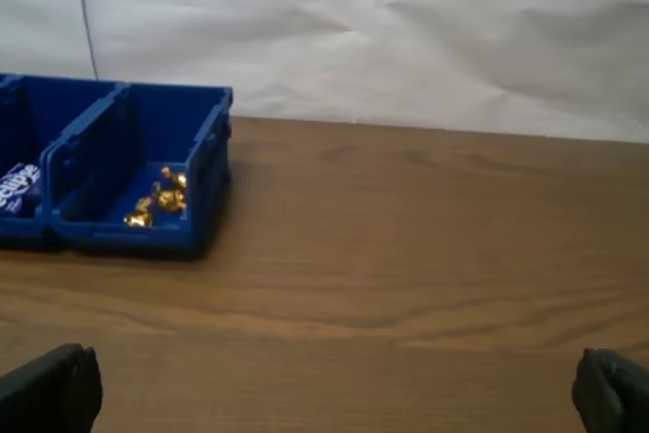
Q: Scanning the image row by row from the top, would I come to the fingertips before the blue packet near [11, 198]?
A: No.
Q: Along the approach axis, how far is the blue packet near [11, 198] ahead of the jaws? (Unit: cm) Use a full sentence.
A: Along the tool axis, the blue packet near [11, 198] sits beyond the tool tip by 26.1 cm.
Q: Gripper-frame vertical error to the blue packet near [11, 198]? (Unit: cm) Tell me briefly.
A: It's 11.3 cm down in the gripper's frame.
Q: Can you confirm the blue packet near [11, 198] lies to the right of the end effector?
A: No.
